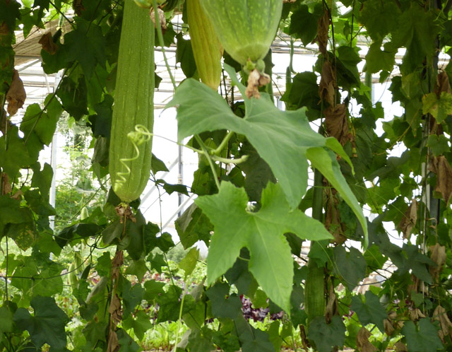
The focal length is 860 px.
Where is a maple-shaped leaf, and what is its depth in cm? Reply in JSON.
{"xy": [270, 136], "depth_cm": 90.1}
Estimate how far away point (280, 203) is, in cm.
95.5
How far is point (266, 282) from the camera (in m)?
0.87
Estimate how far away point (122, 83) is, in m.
1.25
